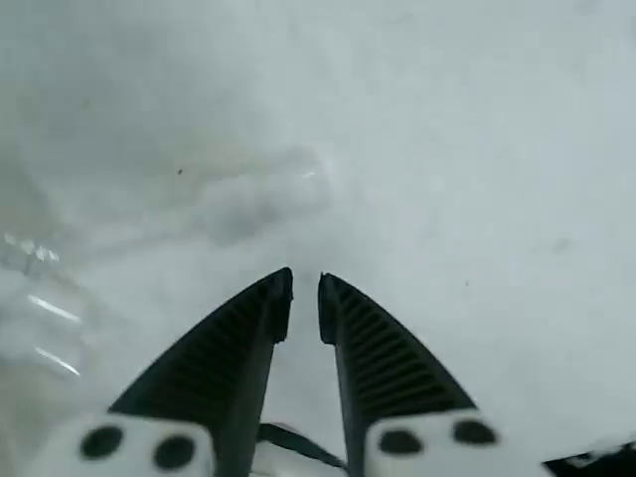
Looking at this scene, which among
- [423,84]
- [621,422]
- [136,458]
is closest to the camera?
[136,458]

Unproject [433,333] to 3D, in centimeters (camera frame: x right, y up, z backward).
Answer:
(4.6, -4.2, -19.7)

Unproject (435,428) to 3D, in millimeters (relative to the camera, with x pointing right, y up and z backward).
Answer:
(19, -33, -79)

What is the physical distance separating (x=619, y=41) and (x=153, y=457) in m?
0.159

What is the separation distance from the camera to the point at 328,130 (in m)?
0.153

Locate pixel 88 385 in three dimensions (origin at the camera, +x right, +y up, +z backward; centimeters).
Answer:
(-12.3, -7.5, -23.1)

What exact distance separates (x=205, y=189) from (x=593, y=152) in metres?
0.136

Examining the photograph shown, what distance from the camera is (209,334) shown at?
0.348 ft

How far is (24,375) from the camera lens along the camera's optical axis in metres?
0.230

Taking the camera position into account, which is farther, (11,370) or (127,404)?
(11,370)

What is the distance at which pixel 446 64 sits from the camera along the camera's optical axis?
13.9 centimetres

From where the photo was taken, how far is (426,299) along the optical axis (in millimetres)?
188

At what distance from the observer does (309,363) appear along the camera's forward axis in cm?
21.3

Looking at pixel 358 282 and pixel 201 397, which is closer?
pixel 201 397

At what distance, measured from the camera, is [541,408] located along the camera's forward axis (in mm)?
218

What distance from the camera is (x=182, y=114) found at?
153mm

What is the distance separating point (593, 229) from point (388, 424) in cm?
12.8

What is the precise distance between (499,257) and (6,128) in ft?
0.618

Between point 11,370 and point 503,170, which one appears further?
point 11,370

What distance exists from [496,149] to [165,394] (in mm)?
125

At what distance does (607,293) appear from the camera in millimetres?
180

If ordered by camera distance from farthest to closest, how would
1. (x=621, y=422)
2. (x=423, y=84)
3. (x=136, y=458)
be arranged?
1. (x=621, y=422)
2. (x=423, y=84)
3. (x=136, y=458)

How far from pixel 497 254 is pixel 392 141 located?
0.205 feet
